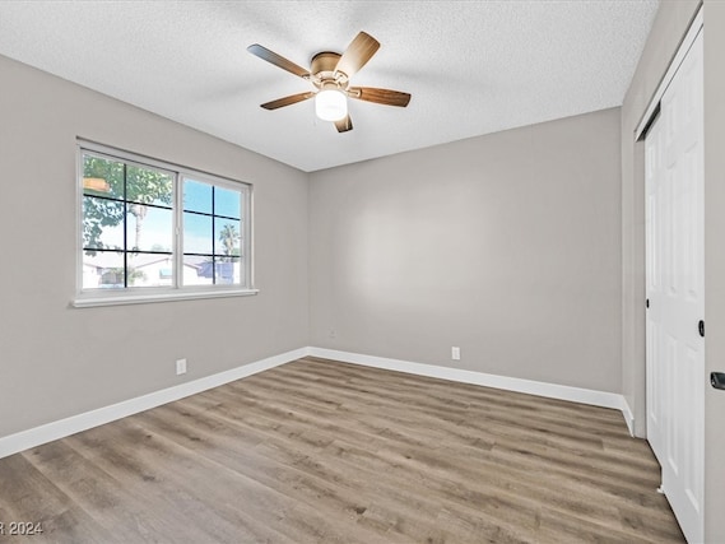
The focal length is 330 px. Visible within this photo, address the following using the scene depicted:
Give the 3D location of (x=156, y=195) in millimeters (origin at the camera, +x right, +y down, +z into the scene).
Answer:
(-1873, -697, 3104)

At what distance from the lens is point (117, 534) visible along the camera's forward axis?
1516 millimetres

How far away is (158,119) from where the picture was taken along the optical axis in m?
3.00

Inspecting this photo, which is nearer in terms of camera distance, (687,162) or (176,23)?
(687,162)

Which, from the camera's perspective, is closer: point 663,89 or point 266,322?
point 663,89

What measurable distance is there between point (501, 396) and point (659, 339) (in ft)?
4.83

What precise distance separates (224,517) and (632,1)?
325 cm

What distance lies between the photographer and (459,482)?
1.77m

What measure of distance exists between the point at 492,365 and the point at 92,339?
11.3 feet

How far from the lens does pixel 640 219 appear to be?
2098 millimetres

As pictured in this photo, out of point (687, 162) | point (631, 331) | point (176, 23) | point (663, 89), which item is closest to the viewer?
point (687, 162)

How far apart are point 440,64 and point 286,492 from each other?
108 inches

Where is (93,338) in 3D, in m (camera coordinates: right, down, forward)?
(-2.03, 0.50, 2.60)

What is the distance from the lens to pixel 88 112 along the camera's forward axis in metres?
2.59

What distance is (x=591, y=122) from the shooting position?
273 centimetres

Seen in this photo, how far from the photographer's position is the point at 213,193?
3611mm

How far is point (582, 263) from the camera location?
110 inches

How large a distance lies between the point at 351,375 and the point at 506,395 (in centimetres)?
162

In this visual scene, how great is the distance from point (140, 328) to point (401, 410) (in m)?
2.31

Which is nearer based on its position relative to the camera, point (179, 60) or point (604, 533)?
point (604, 533)

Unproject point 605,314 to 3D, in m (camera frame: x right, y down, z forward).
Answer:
(2.08, 0.36, 2.69)

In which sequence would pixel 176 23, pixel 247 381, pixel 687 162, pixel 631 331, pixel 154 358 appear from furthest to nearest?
1. pixel 247 381
2. pixel 154 358
3. pixel 631 331
4. pixel 176 23
5. pixel 687 162

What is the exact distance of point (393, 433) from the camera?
233 cm
